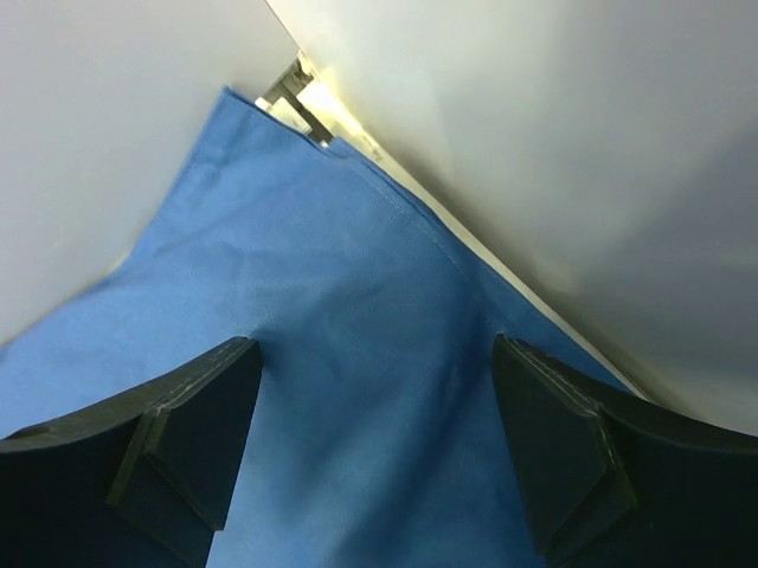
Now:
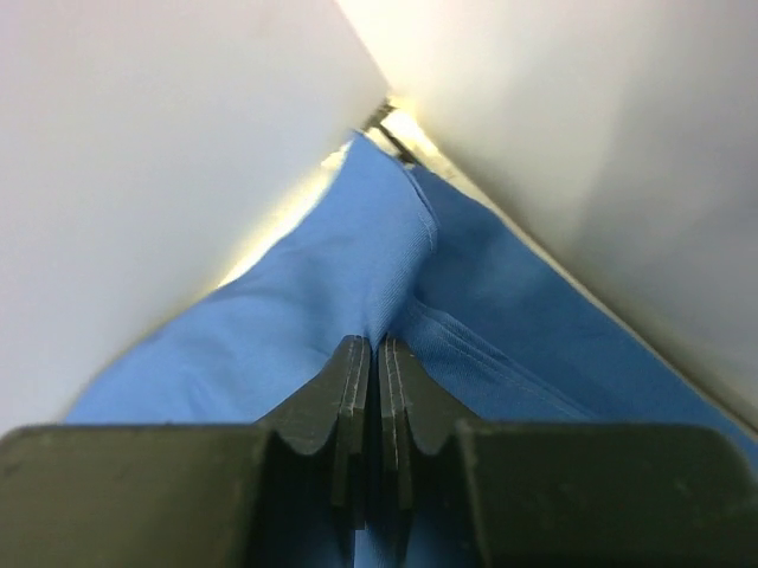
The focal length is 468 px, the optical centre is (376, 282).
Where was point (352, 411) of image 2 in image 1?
on the gripper
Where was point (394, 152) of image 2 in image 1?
[303, 127]
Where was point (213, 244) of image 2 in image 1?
[74, 241]
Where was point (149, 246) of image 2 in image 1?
out of view
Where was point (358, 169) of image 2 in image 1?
[257, 147]
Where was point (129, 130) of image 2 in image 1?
out of view
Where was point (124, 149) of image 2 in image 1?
out of view
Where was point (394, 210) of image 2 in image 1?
[297, 197]
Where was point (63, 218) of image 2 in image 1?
out of view
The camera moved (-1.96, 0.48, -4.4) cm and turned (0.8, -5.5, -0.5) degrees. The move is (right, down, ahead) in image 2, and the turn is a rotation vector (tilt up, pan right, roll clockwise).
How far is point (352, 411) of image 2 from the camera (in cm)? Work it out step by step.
Match in image 1: it moves with the camera, so can't triangulate
Estimated depth: about 8.5 cm
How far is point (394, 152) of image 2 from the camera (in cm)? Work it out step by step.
Match in image 1: (303, 127)
Lens distortion: small
Without the rotation = (303, 127) rotated by (-0.8, 5.5, 0.5) degrees = (350, 135)
Parallax in x = 350 - 394 = -44 px
Pixels from centre = 350 - 376 = -26 px
Depth = (focal length * move right - pixels from centre * move ahead) / parallax = (468 * (-1.96) - (-26) * (-4.4)) / (-44) = (-917.28 - 114.4) / (-44) = -1031.68 / (-44) = 23.4 cm
